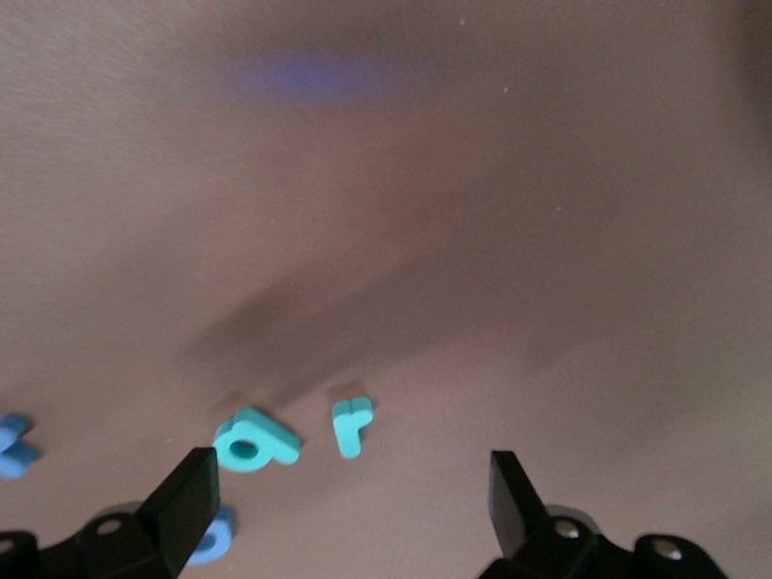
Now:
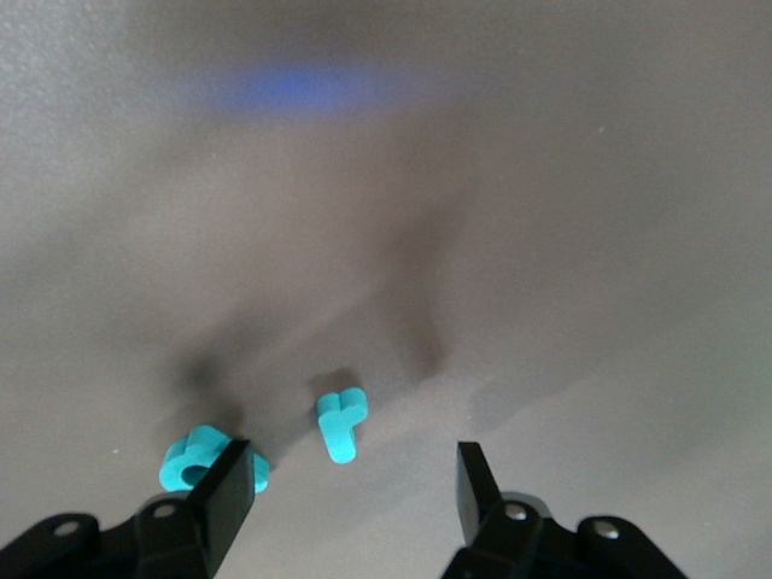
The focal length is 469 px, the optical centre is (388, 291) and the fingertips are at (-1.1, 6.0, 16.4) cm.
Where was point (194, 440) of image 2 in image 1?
[240, 419]
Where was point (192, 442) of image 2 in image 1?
[238, 420]
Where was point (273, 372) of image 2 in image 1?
[303, 360]
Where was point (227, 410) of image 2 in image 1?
[266, 395]
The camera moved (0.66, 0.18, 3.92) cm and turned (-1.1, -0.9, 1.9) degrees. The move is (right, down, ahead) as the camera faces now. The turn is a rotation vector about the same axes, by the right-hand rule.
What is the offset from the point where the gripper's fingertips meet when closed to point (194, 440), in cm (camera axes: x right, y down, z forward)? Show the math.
In image 1: (240, 419)
Lens distortion: small
With the camera's turn undone = (240, 419) rotated by (1.1, 0.9, -1.9) degrees = (253, 413)
Parallax in x = 253 - 194 = 59 px
Pixels from centre = 253 - 388 = -135 px
Depth = (focal length * move right - pixels from centre * move ahead) / parallax = (469 * 0.66 - (-135) * 3.92) / 59 = (309.54 - (-529.2)) / 59 = 838.74 / 59 = 14.2 cm
Right of the camera = (x - centre x) * depth / focal length = (194 - 388) * 14.2 / 469 = -5.9 cm
Down from the camera = (y - centre y) * depth / focal length = (440 - 291) * 14.2 / 469 = 4.5 cm
From the fingertips = (right, down, depth) - fingertips = (-5.9, 4.5, 14.2) - (-1.1, 6.0, 16.4) = (-4.8, -1.5, -2.2) cm
Would closing now pinch that exact spot? maybe
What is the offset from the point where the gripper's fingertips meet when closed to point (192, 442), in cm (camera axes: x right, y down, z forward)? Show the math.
In image 1: (238, 420)
Lens distortion: small
With the camera's turn undone = (238, 420) rotated by (1.1, 0.9, -1.9) degrees = (251, 414)
Parallax in x = 251 - 192 = 59 px
Pixels from centre = 251 - 388 = -137 px
Depth = (focal length * move right - pixels from centre * move ahead) / parallax = (469 * 0.66 - (-137) * 3.92) / 59 = (309.54 - (-537.04)) / 59 = 846.58 / 59 = 14.3 cm
Right of the camera = (x - centre x) * depth / focal length = (192 - 388) * 14.3 / 469 = -6.0 cm
Down from the camera = (y - centre y) * depth / focal length = (442 - 291) * 14.3 / 469 = 4.6 cm
From the fingertips = (right, down, depth) - fingertips = (-6.0, 4.6, 14.3) - (-1.1, 6.0, 16.4) = (-4.9, -1.4, -2.1) cm
Would closing now pinch that exact spot? no
